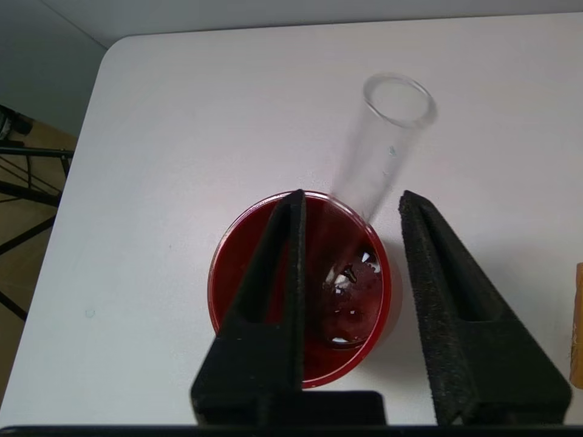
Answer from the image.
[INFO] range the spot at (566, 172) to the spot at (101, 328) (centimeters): 34.1
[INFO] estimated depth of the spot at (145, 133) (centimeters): 34.0
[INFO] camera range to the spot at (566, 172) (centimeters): 21.6
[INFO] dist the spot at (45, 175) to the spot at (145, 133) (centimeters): 140.6
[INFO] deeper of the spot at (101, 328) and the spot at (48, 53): spot at (48, 53)
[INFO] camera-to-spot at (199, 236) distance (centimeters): 29.8
